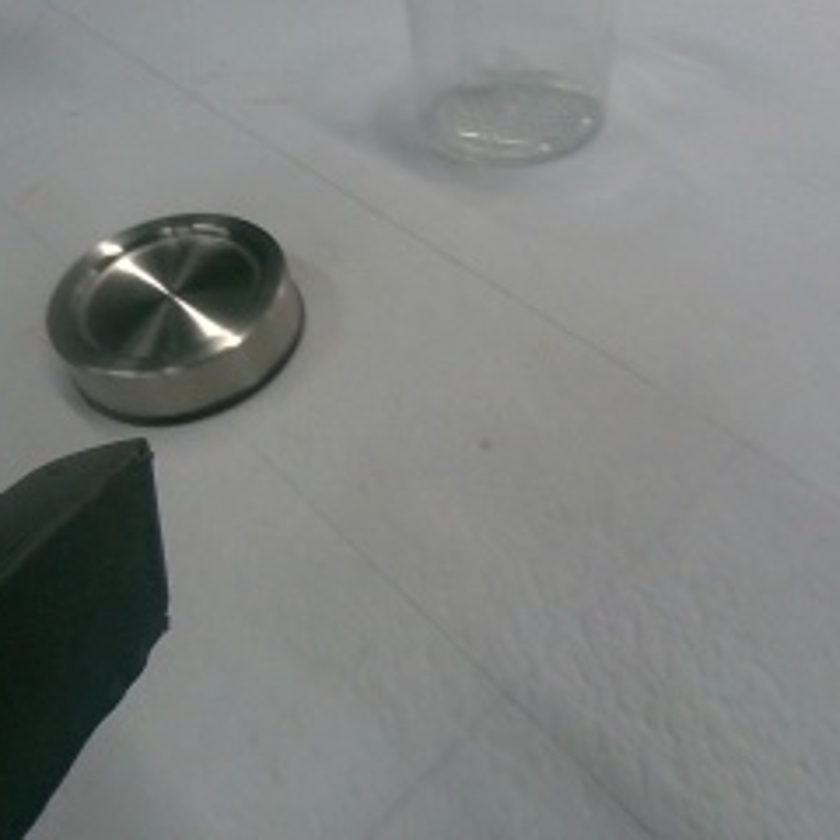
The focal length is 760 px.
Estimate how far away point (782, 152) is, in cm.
28.3
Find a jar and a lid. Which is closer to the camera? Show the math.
Jar: at (509, 82), depth ≈ 27.9 cm
Lid: at (176, 316), depth ≈ 22.0 cm
Comparison: 22.0 < 27.9
Closer to the camera: lid
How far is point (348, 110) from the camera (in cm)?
31.8
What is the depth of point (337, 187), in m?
0.285
